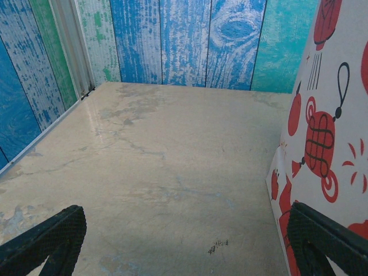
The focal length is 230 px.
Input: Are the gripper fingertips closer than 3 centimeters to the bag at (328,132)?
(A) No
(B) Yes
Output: A
